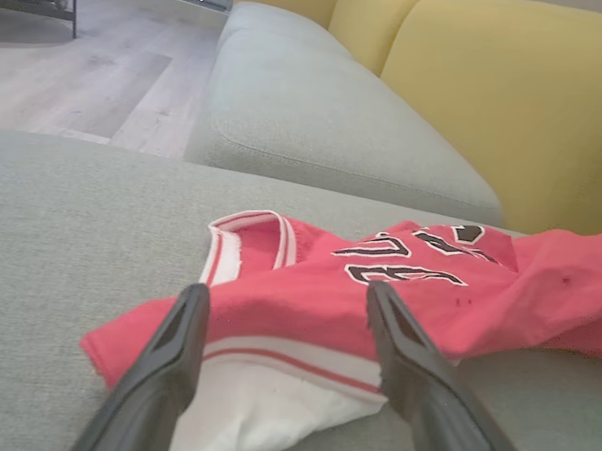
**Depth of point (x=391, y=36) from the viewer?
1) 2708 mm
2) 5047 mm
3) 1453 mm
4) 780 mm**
3

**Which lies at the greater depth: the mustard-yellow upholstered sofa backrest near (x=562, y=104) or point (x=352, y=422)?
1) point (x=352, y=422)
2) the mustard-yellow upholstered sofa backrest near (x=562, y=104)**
2

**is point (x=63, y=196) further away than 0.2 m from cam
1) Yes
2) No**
1

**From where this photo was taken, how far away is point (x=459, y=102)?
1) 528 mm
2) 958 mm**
2

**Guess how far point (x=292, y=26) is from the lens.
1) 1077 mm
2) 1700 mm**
2

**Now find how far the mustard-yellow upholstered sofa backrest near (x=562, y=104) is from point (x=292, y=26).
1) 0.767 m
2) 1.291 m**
2

